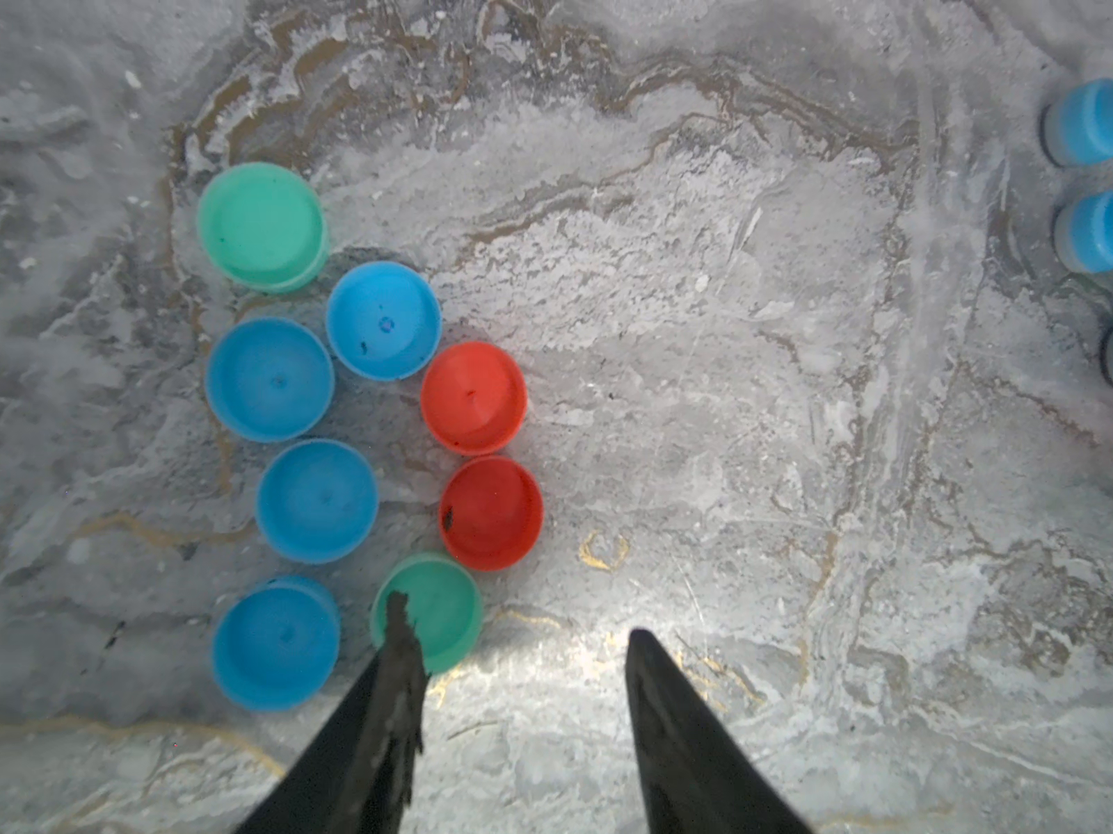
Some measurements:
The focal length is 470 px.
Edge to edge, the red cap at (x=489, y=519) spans 2.6 cm.
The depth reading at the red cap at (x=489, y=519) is 12.0 cm.
